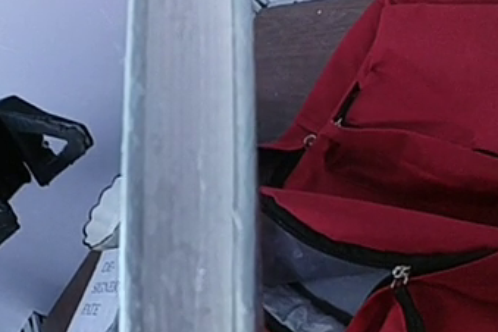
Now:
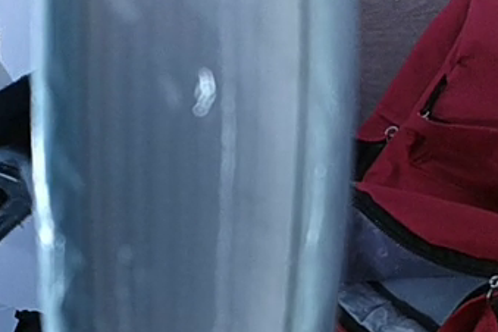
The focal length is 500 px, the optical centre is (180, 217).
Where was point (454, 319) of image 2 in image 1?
[364, 311]
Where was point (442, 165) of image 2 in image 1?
[356, 168]
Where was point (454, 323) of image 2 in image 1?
[365, 315]
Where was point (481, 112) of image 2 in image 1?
[391, 115]
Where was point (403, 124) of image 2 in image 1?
[319, 131]
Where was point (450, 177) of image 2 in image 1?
[363, 179]
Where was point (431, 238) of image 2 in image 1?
[333, 235]
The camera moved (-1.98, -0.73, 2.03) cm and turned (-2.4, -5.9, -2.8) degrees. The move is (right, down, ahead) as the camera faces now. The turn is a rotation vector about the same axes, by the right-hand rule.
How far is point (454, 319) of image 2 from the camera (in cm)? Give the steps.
Same point in image 1: (364, 311)
Lens distortion: too large to triangulate
Depth by eye ≈ 25.0 cm
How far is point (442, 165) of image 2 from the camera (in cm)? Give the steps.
Same point in image 1: (356, 168)
Lens distortion: too large to triangulate
Depth by eye ≈ 36.5 cm
